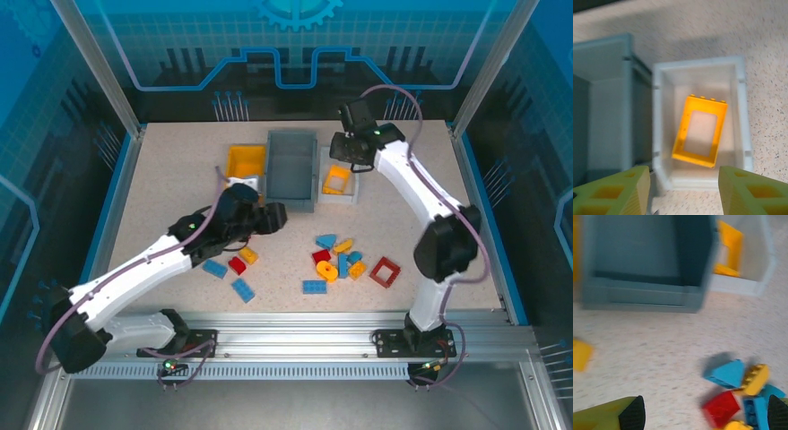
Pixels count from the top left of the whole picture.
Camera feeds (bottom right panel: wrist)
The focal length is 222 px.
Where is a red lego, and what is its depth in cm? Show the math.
Position in the image: (721, 408)
Edge pixels: (707, 419), (736, 400)
Size in pixels = √((736 - 707)² + (419 - 400)²) = 35 px
True size ≈ 5.0 cm
Depth = focal length · true size / size in pixels = 222 · 5.0 / 35 = 31.7 cm
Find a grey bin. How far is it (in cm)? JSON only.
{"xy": [641, 298], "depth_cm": 26.9}
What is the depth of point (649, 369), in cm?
29.9
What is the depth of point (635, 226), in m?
0.347
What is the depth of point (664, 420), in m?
0.288
